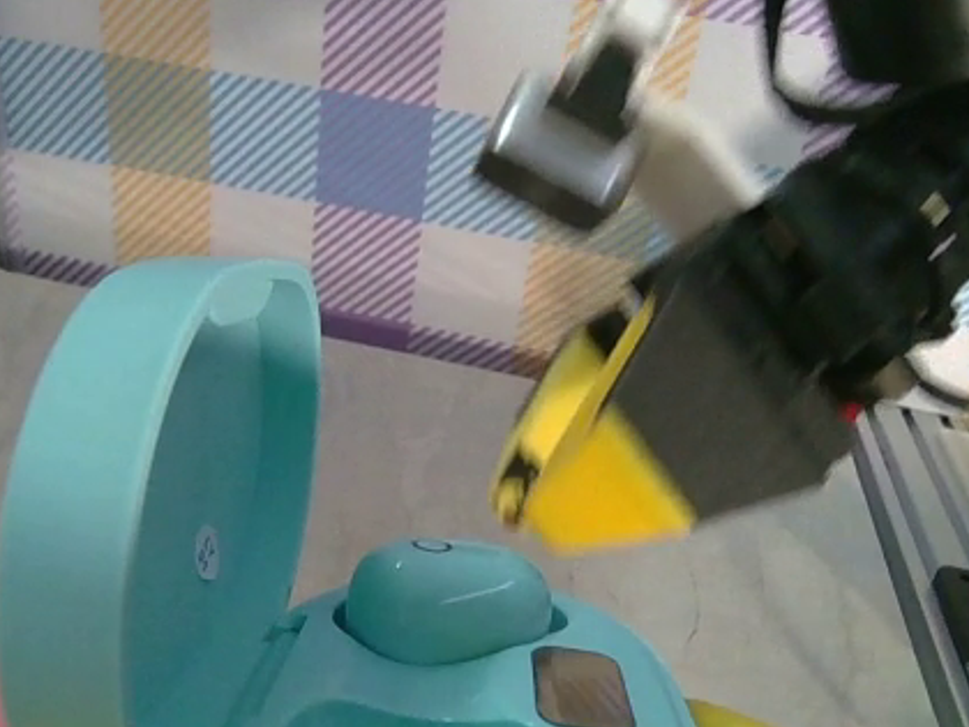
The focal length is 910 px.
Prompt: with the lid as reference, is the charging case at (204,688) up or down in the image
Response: down

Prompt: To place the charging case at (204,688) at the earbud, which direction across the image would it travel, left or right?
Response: right

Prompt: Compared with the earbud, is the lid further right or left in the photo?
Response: left

